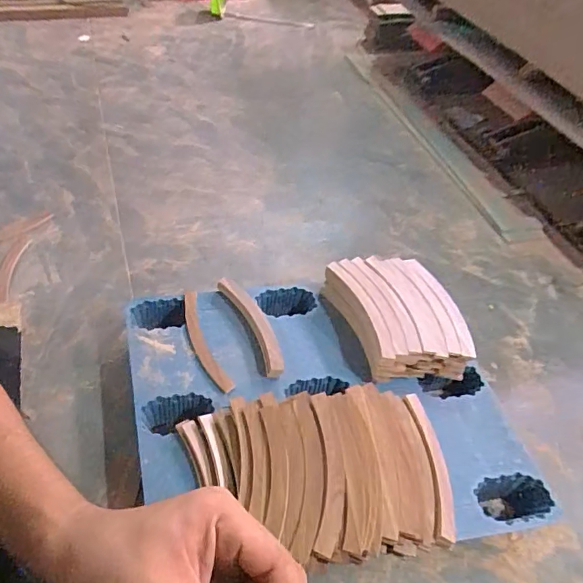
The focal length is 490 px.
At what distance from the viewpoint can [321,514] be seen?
4.135 ft

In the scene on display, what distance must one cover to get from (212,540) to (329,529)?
3.680 feet

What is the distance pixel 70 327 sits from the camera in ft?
5.882

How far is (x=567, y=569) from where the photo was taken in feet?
5.054

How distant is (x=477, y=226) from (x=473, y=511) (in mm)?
1530

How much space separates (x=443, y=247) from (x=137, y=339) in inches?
61.60

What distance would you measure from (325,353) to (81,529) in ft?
4.988

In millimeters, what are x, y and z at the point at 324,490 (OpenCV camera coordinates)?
(83, 536, 1291)

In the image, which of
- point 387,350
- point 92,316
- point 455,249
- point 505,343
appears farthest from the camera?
point 455,249

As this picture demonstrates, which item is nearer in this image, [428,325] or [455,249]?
[428,325]

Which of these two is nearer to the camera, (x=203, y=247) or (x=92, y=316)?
(x=92, y=316)

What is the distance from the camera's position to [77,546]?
231mm

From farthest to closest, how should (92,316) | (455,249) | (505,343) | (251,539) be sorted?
(455,249), (505,343), (92,316), (251,539)

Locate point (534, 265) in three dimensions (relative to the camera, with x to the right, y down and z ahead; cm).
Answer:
(107.2, -9.8, 247.6)

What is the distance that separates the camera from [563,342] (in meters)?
2.177

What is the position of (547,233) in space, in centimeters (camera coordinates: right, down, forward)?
(120.8, -26.1, 268.1)

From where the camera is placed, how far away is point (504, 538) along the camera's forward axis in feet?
5.111

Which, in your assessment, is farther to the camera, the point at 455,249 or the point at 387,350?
the point at 455,249

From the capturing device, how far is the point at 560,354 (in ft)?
7.043

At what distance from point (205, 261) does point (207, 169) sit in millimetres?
790

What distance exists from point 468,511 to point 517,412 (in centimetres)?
59.9

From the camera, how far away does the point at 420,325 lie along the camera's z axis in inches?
69.03

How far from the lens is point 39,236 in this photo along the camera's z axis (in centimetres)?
203.6
